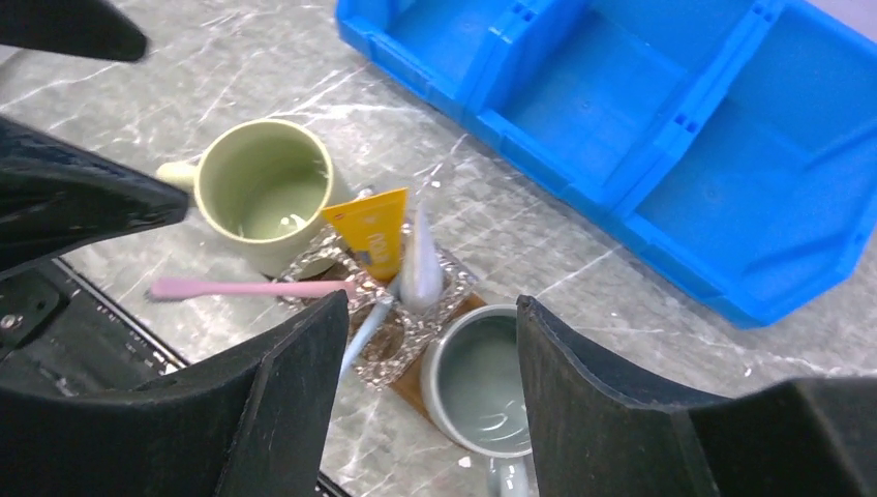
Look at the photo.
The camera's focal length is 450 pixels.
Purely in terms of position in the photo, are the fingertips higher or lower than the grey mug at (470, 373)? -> Higher
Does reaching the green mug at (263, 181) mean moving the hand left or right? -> Left
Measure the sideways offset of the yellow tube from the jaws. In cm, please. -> 3.9 cm to the left
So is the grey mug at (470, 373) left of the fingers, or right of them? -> Right
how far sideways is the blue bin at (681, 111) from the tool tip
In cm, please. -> 18.1 cm to the right
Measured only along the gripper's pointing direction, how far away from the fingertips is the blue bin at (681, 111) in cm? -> Roughly 21.3 cm
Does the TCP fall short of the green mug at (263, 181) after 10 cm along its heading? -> Yes
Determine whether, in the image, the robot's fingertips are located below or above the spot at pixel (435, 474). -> Above
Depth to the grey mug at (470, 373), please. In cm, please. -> Roughly 34.9 cm
